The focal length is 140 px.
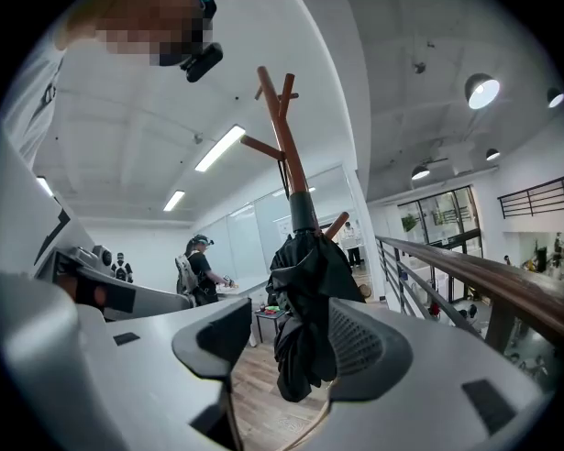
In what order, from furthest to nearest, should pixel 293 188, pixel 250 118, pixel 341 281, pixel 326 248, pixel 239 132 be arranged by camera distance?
pixel 250 118
pixel 239 132
pixel 293 188
pixel 326 248
pixel 341 281

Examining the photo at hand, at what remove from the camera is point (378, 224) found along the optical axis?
4319 mm

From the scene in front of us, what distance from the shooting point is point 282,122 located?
0.853 feet

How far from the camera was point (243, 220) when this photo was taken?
3292 mm

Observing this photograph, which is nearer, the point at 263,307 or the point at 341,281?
the point at 341,281

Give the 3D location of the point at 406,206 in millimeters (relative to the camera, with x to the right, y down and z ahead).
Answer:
(4377, -687, 3848)

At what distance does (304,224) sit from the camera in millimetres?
185

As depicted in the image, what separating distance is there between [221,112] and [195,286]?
2747 millimetres

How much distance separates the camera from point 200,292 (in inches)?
55.71

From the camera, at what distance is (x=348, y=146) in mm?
2111

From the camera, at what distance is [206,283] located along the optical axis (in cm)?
150.3

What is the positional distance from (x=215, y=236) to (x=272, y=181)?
237.2cm

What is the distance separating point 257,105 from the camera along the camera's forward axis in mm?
1946

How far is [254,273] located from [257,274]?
0.08 meters

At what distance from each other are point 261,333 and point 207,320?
2.48 meters

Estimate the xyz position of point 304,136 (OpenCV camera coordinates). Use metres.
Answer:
(0.420, -1.747, 2.420)

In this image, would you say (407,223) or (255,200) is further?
(407,223)

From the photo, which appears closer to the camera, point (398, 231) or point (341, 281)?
point (341, 281)

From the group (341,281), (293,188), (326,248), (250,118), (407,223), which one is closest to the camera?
(341,281)

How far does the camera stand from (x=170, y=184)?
344.5cm

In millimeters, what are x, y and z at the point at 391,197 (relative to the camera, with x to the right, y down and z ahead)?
(3584, -942, 3804)

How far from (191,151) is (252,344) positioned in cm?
394.8

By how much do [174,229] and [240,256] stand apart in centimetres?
312.5
